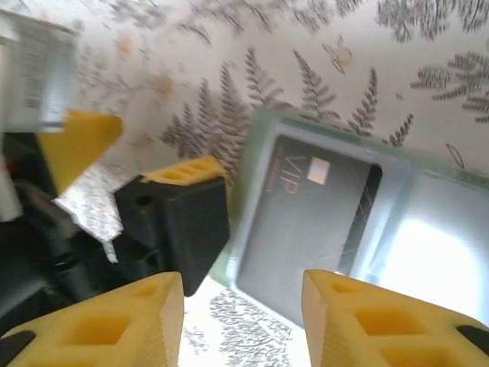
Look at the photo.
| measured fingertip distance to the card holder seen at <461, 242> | 10 cm |
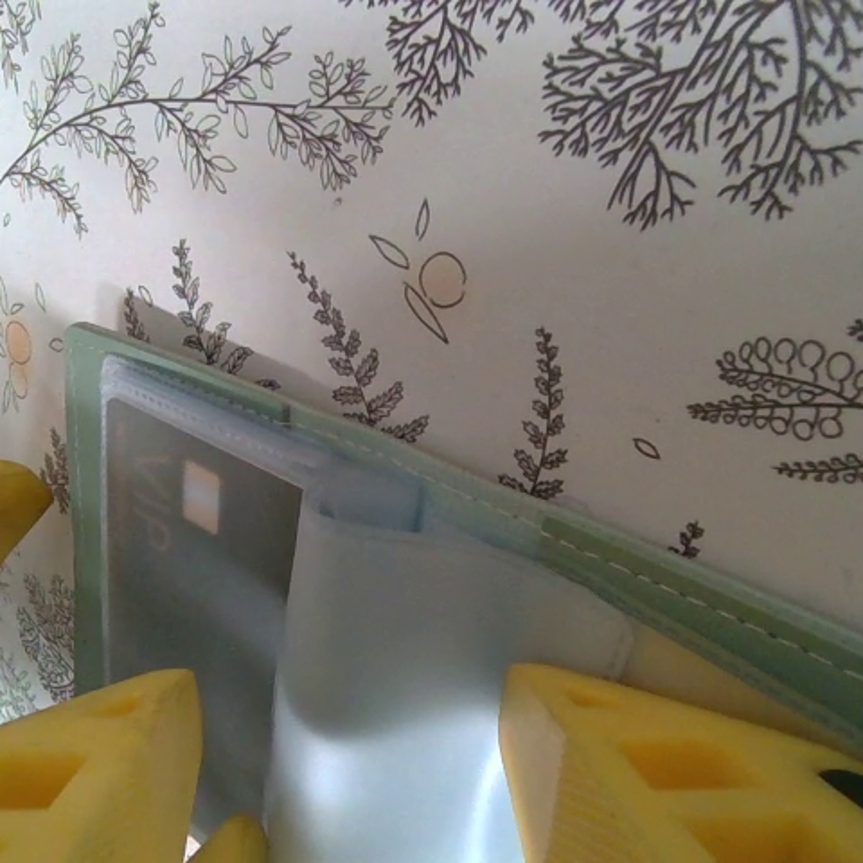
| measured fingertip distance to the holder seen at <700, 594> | 4 cm |
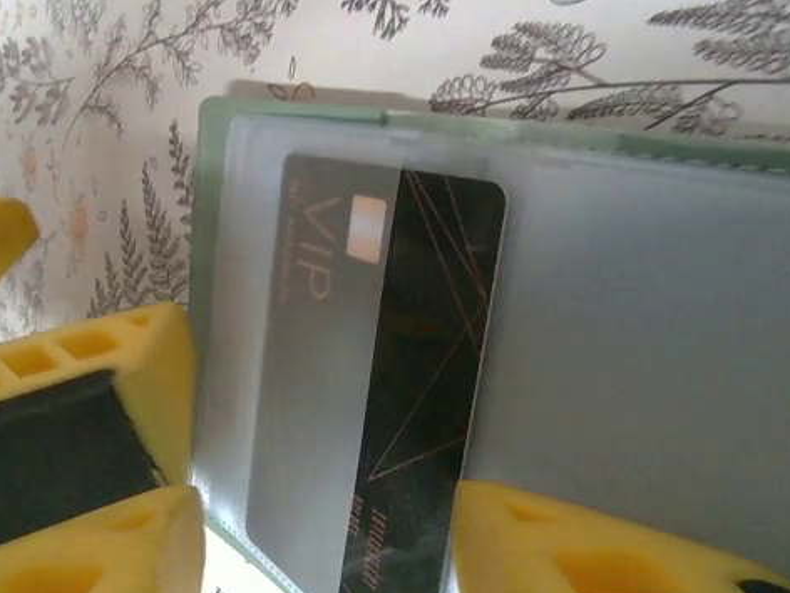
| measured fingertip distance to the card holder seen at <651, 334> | 5 cm |
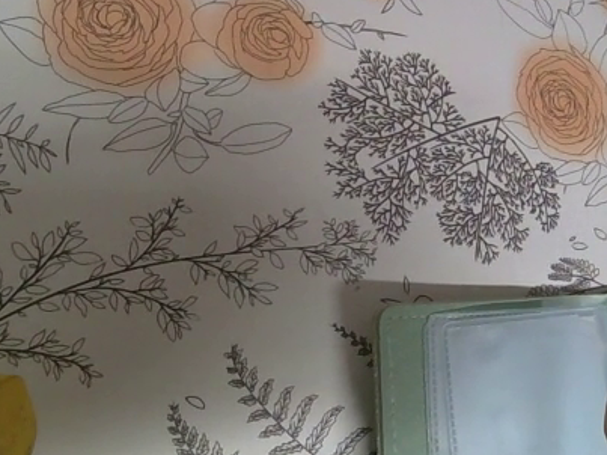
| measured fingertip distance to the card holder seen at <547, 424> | 11 cm |
